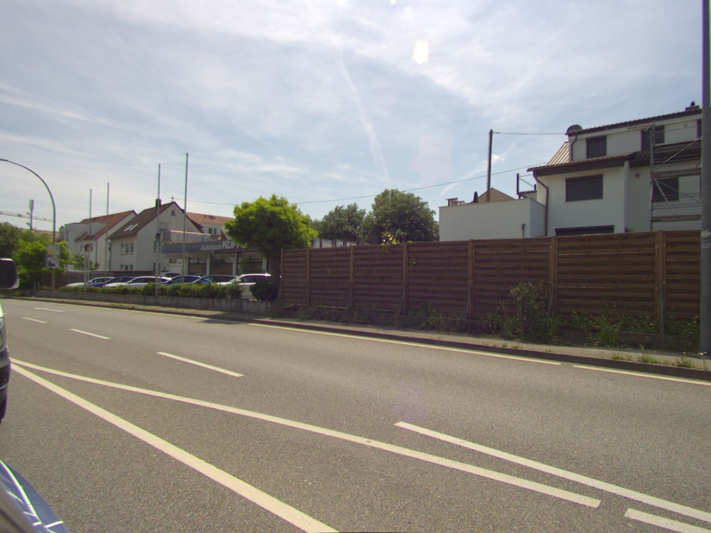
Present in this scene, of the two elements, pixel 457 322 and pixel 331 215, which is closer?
pixel 457 322

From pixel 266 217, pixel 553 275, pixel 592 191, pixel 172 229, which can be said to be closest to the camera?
pixel 553 275

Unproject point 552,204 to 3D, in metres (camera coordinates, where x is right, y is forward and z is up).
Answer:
(10.21, 22.62, 3.13)

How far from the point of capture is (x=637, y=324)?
7.95 m

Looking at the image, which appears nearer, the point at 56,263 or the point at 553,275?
the point at 553,275

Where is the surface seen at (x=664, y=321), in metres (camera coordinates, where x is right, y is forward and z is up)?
(5.50, 7.71, -0.95)

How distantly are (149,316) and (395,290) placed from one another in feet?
35.7

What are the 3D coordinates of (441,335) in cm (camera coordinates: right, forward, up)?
(190, 966, -146)

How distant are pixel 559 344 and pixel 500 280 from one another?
2.01m

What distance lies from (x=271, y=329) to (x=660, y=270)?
29.6 ft

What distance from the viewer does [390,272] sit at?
11823mm

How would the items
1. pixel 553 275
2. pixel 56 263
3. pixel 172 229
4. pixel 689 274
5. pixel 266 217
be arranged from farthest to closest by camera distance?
pixel 172 229
pixel 56 263
pixel 266 217
pixel 553 275
pixel 689 274

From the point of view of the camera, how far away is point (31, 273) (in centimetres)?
3859

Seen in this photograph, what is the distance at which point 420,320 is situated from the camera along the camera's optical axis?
10814 millimetres

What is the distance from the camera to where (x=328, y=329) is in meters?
11.2

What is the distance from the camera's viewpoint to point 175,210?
61.9m

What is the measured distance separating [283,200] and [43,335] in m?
8.54

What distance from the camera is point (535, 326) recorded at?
28.9ft

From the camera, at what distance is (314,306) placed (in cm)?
1396

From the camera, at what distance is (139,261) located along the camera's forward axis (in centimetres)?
5845

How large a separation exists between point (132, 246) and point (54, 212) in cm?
2607

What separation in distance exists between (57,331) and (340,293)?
316 inches

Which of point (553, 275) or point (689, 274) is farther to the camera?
point (553, 275)
